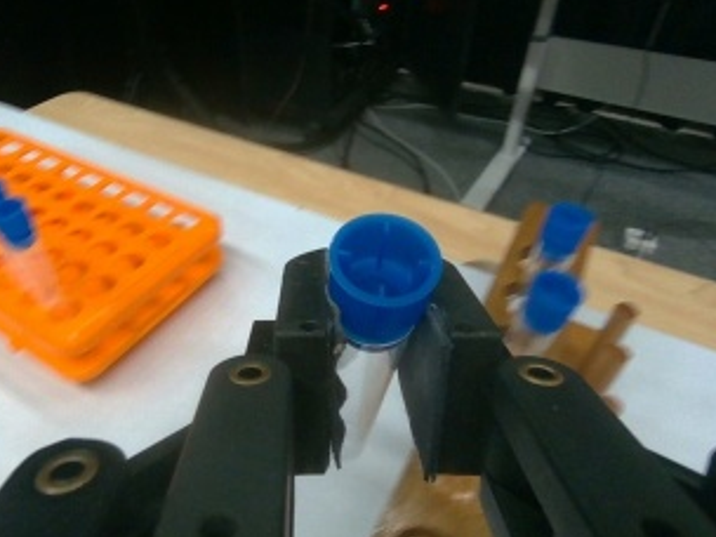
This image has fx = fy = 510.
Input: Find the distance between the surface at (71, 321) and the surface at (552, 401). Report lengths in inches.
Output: They're about 9.7 inches apart.
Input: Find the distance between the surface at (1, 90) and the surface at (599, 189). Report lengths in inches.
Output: They're about 65.5 inches apart.
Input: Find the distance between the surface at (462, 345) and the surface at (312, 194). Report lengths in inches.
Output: They're about 15.6 inches apart.
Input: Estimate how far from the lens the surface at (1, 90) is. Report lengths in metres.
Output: Estimated at 1.146 metres.
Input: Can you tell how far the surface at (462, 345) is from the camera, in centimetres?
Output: Roughly 7.6 centimetres from the viewpoint.
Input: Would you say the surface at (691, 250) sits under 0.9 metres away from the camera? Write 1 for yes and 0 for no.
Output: 0
